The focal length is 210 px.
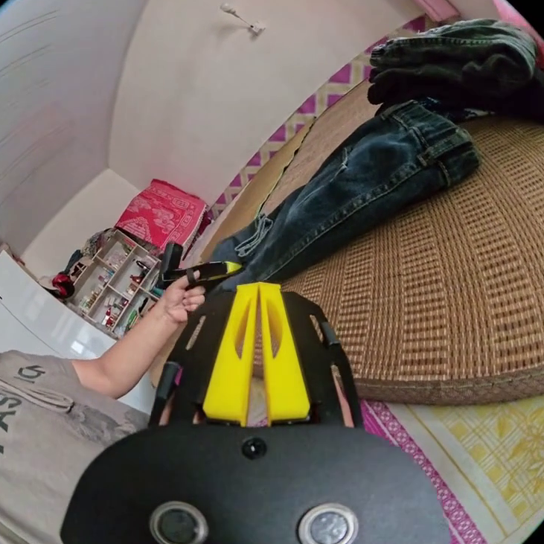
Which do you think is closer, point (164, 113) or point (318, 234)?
point (318, 234)

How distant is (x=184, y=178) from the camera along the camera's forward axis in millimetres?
2940

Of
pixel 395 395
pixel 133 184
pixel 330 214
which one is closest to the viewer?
pixel 395 395

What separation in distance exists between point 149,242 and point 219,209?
3.880 feet

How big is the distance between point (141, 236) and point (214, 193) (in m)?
1.281

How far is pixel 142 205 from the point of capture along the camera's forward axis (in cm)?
289.4

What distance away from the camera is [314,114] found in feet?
5.721

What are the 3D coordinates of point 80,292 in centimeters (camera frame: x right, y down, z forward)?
(-295.6, 26.4, 246.9)

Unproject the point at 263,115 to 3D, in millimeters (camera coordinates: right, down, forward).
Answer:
(-66, -1640, 1910)

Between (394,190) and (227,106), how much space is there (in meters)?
2.422

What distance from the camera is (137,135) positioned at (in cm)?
242.7

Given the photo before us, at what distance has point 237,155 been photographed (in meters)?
2.402

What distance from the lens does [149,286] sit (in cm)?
304.7

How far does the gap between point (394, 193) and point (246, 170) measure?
257.9cm

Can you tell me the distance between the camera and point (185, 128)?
7.338ft

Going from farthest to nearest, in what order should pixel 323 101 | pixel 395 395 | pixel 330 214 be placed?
1. pixel 323 101
2. pixel 330 214
3. pixel 395 395

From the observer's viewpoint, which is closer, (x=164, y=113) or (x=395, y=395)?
(x=395, y=395)

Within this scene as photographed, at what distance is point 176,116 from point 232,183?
117.8 cm

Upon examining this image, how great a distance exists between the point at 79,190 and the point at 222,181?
2.744m

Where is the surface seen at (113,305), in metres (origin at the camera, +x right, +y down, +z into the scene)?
(-2.454, 0.480, 2.715)

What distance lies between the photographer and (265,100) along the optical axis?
5.781ft

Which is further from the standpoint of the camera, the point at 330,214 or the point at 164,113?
the point at 164,113

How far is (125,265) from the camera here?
9.524 feet
